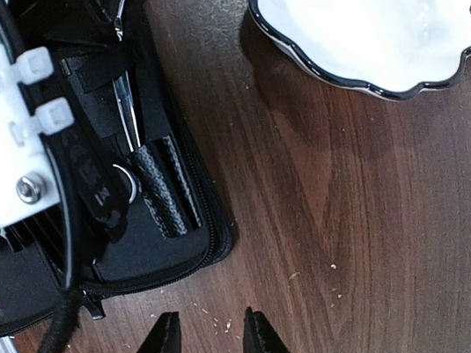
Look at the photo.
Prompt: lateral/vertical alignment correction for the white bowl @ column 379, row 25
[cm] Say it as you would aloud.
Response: Eight centimetres to the right / ten centimetres up.

